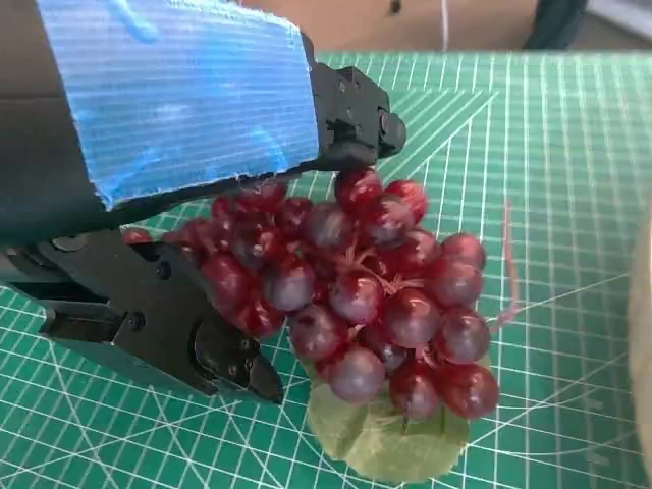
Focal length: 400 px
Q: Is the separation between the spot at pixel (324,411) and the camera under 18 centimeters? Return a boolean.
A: true
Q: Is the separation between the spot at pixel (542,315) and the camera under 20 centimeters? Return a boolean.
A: true
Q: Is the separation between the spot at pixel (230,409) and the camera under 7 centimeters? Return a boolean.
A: false
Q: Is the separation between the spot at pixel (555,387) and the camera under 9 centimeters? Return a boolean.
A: false
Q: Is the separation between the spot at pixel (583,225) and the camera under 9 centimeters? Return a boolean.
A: false
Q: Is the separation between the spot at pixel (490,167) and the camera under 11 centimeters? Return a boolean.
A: false
